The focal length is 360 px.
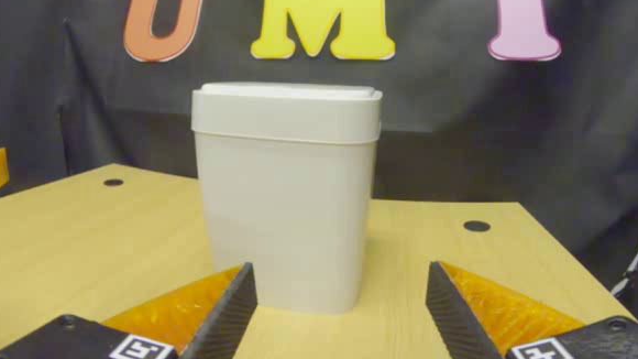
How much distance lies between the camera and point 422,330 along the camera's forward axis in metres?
0.368

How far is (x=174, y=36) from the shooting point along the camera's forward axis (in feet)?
2.705

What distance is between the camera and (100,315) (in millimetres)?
347

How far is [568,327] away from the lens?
83 mm

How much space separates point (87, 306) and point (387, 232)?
515 mm

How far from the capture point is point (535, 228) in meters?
0.597

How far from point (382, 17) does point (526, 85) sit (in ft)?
1.190

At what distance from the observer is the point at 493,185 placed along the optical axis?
0.739 meters

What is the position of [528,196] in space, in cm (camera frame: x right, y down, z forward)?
(48.2, 6.6, 71.9)

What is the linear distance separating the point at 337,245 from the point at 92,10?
1.105 meters

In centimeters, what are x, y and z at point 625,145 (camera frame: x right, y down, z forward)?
(70.6, -4.5, 58.4)

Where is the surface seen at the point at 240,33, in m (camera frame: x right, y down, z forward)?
(-0.203, -0.399, 0.786)

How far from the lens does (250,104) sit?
0.323m

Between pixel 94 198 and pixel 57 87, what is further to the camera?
pixel 57 87

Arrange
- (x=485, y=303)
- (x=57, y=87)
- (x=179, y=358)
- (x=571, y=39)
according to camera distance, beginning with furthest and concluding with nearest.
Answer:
(x=57, y=87) → (x=571, y=39) → (x=485, y=303) → (x=179, y=358)

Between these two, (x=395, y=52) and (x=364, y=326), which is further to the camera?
(x=395, y=52)

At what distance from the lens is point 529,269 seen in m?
0.462

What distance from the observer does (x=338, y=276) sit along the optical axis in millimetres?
384

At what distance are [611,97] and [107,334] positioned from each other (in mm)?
892

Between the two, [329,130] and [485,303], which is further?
[329,130]

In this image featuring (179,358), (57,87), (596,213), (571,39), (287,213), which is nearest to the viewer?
(179,358)

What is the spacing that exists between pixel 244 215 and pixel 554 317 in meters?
0.325

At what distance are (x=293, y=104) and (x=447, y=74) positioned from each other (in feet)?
1.628
